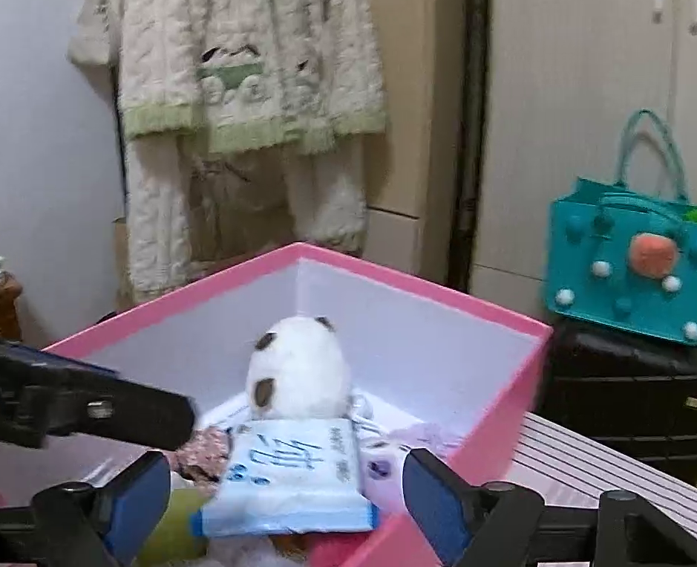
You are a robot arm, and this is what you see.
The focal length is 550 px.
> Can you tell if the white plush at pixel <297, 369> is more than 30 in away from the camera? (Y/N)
N
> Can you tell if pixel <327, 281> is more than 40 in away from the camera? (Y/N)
N
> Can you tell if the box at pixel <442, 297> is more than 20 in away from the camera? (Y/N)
N
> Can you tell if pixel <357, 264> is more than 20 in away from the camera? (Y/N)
N
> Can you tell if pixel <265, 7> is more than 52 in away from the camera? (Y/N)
N
